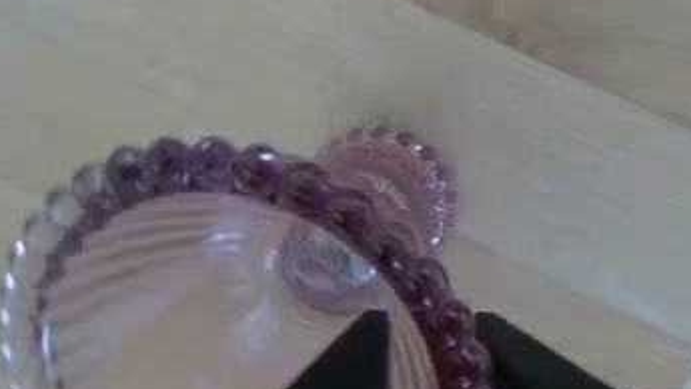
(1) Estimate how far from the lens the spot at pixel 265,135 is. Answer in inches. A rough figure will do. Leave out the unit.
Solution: 7
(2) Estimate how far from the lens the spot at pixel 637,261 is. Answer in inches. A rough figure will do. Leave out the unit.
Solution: 6
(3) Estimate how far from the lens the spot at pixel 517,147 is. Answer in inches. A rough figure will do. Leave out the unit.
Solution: 6
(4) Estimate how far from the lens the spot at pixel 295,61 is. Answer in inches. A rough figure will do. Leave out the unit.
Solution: 6
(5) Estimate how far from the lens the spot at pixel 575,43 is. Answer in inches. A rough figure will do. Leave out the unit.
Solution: 6
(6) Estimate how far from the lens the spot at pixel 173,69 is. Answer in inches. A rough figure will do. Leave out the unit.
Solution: 7
